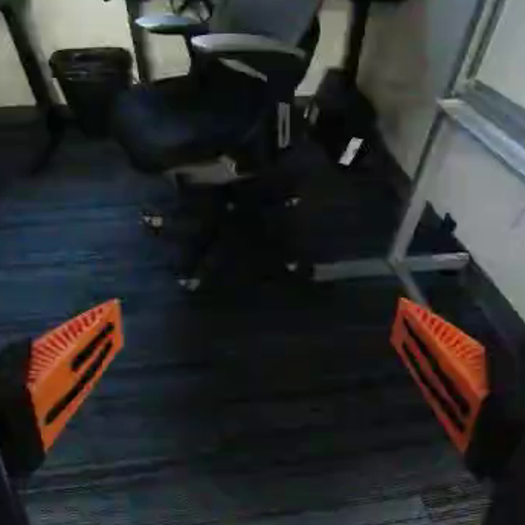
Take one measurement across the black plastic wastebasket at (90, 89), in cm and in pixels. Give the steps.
Physical size ≈ 44.2 cm
Edge pixels: (90, 48), (90, 135)
Apparent size = 135 − 48 = 87 px
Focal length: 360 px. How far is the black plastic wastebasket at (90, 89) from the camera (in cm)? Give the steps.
Distance from the camera = focal length × physical size ÷ apparent size = 360 × 44.2 ÷ 87 = 182.9 cm
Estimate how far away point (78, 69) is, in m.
1.803
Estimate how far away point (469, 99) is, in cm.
79.3
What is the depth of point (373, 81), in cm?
189.1
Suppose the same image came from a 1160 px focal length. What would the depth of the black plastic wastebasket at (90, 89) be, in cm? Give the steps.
Distance from the camera = focal length × physical size ÷ apparent size = 1160 × 44.2 ÷ 87 = 589.3 cm
